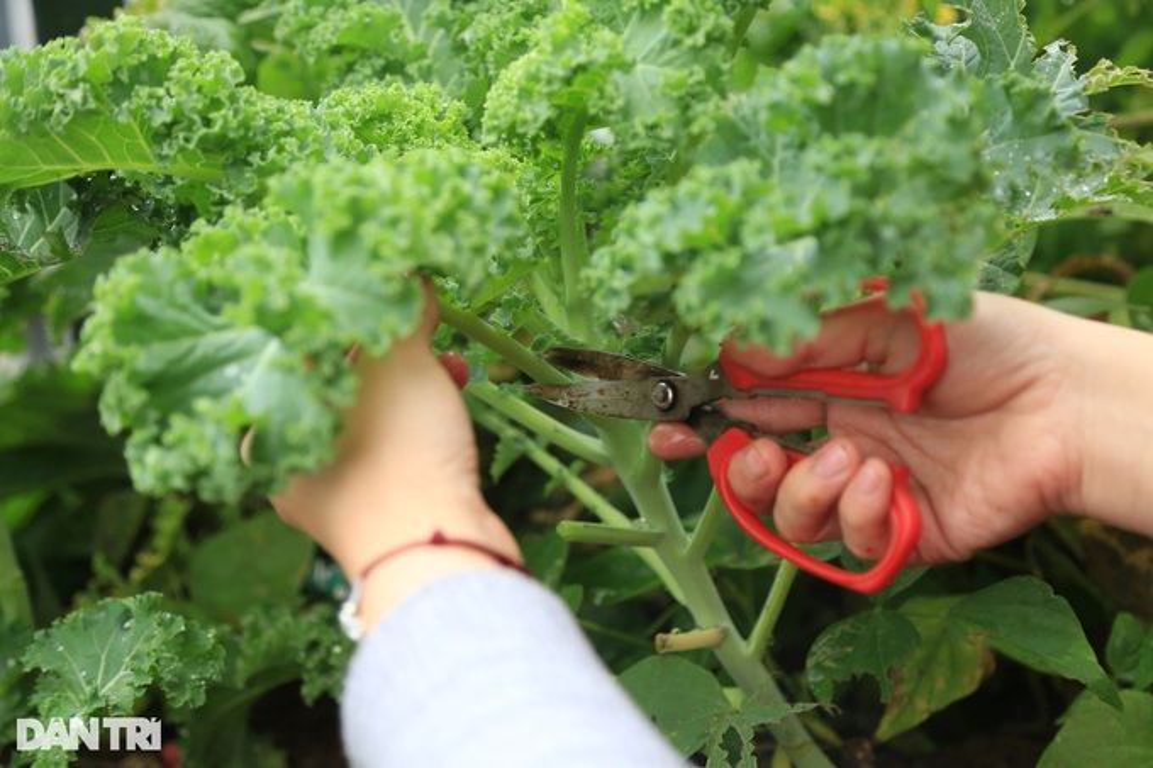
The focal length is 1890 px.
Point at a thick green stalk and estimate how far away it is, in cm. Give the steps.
Location: (573, 231)
Opposite edges: (573, 116), (579, 338)
Span in pixels = √((579 - 573)² + (338 - 116)²) = 222 px
True span ≈ 10.5 cm
Distance from the camera = focal length × true span / span in pixels = 1890 × 10.5 / 222 = 89.4 cm
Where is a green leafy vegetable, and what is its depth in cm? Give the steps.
Location: (285, 314)
Opposite edges: (112, 429), (499, 165)
Span in pixels = √((499 - 112)² + (429 - 165)²) = 468 px
True span ≈ 17.8 cm
Distance from the camera = focal length × true span / span in pixels = 1890 × 17.8 / 468 = 71.9 cm
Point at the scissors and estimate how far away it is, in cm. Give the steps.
Location: (731, 434)
Opposite edges: (548, 356), (907, 472)
Span in pixels = √((907 - 548)² + (472 - 356)²) = 377 px
True span ≈ 17.3 cm
Distance from the camera = focal length × true span / span in pixels = 1890 × 17.3 / 377 = 86.7 cm
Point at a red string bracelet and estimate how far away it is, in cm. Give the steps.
Location: (433, 539)
Opposite edges: (341, 604), (485, 545)
Span in pixels = √((485 - 341)² + (604 - 545)²) = 156 px
True span ≈ 6.1 cm
Distance from the camera = focal length × true span / span in pixels = 1890 × 6.1 / 156 = 73.9 cm
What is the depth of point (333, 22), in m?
1.030
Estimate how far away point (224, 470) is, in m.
0.700
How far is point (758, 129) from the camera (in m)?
0.760
